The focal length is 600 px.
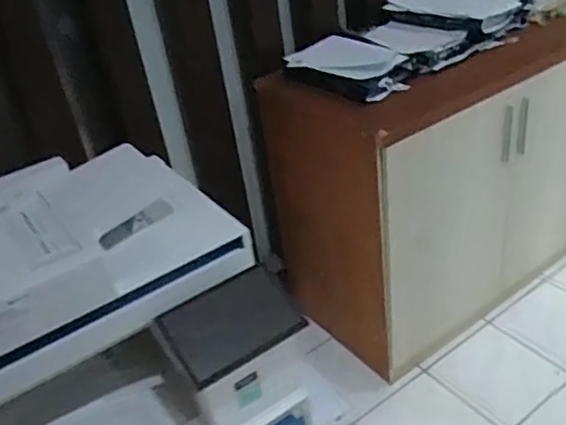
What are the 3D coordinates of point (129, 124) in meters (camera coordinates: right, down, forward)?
(-0.421, -0.240, 1.630)

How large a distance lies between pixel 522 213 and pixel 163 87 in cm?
118.4

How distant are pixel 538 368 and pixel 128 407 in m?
1.285

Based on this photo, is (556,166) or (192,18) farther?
(556,166)

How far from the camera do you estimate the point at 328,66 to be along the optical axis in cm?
165.4

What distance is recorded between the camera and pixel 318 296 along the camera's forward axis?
2040 millimetres

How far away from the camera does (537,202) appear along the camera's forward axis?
77.22 inches

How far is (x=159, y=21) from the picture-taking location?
1.637m

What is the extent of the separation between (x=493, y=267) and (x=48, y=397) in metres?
1.372

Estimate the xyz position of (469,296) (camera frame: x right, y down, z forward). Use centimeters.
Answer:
(60.0, 27.0, 191.2)

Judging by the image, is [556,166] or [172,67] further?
[556,166]

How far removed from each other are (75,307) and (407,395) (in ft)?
3.863

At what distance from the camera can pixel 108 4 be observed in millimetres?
1448

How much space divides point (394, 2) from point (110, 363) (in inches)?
55.61

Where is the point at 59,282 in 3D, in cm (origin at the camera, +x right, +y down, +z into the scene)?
(-38.1, 12.0, 101.5)

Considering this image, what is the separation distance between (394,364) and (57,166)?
110.4 centimetres

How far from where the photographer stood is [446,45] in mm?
1692

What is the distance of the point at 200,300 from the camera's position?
110.2 centimetres

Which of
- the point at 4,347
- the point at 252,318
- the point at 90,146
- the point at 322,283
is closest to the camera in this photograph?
the point at 4,347

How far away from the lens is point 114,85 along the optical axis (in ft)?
5.121

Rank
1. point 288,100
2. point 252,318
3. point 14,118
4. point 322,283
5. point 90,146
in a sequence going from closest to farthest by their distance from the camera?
point 252,318 → point 14,118 → point 90,146 → point 288,100 → point 322,283

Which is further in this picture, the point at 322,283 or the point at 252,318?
the point at 322,283

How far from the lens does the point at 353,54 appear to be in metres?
1.690
